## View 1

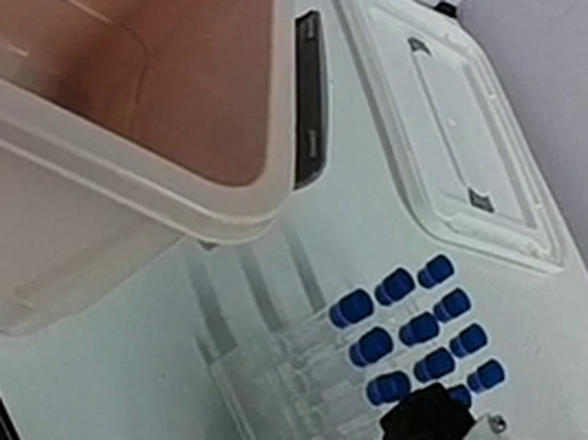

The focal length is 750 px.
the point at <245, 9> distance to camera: 299mm
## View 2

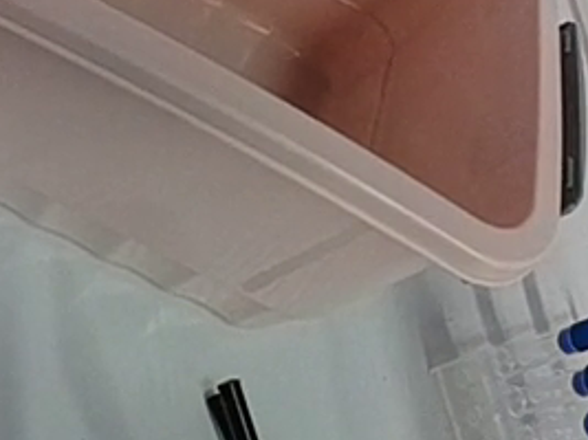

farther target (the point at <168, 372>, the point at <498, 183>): the point at <168, 372>
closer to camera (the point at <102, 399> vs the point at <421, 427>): the point at <102, 399>
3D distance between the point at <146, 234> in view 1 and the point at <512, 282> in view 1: 446mm
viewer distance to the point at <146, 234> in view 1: 222mm
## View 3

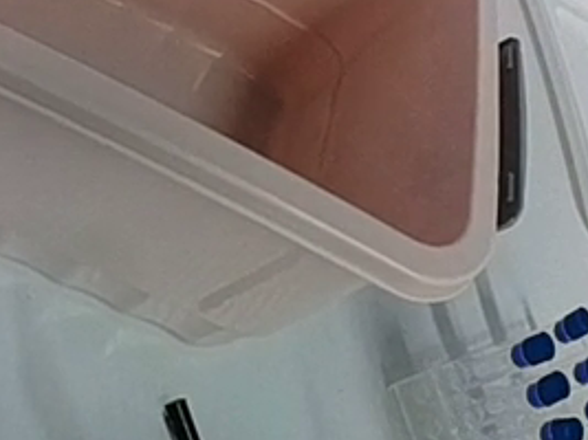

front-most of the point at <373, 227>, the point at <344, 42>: the point at <373, 227>
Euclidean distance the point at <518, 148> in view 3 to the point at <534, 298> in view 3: 202mm
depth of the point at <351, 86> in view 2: 388mm
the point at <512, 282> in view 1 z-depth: 604mm
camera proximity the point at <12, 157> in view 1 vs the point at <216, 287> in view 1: the point at <12, 157> in view 1
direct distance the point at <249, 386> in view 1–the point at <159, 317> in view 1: 57mm
